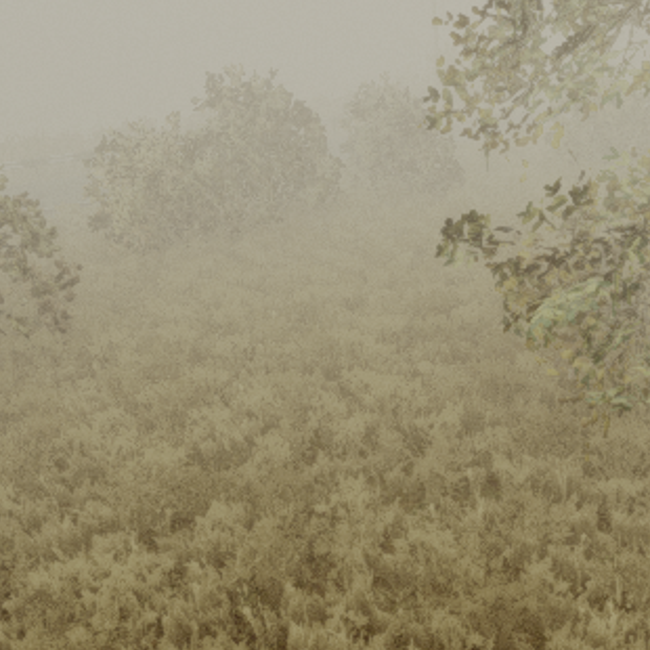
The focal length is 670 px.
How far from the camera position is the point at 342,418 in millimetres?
7201

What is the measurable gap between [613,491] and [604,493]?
0.38 metres

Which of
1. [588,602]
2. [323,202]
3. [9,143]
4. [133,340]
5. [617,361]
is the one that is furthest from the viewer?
[9,143]

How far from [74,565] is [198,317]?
615 cm

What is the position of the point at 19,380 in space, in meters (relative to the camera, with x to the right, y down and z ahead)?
(-3.97, 0.78, 8.91)

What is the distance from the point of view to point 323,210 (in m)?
17.8

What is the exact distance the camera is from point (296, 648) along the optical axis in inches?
174

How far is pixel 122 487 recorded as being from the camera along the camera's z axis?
6.07 m

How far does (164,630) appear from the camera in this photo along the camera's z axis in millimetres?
4617

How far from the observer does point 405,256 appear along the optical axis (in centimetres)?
1273

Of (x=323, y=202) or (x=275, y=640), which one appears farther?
(x=323, y=202)

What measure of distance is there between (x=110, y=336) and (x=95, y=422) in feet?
9.95

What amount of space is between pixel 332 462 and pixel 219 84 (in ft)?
38.8

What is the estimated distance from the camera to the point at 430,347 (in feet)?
28.7

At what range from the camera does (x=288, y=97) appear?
15.9 m

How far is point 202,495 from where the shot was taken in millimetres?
5991

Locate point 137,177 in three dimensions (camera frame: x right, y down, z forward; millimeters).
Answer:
(-3980, -3056, 14963)

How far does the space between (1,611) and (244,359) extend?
16.7ft

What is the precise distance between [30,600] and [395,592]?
2944mm

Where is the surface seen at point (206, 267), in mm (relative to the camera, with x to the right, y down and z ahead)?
(-2258, -1029, 13233)

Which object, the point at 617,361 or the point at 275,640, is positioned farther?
the point at 617,361

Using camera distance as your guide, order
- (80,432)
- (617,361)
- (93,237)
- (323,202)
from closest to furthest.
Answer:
(617,361) → (80,432) → (93,237) → (323,202)

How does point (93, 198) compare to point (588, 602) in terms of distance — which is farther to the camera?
point (93, 198)
